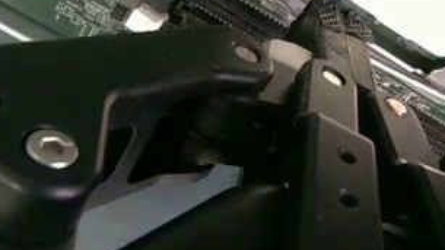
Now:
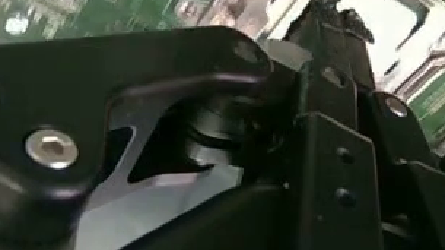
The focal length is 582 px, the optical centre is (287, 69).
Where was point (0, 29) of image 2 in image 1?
out of view
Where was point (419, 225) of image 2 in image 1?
on the gripper
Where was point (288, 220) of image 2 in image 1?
on the gripper
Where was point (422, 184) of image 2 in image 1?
on the gripper
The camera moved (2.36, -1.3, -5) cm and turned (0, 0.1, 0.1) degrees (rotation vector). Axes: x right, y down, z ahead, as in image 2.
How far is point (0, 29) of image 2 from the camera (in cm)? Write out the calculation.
Match in image 1: out of view, so can't triangulate
Depth: about 22.6 cm
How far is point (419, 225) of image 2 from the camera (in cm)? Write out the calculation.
Match in image 1: it moves with the camera, so can't triangulate
Depth: about 9.0 cm
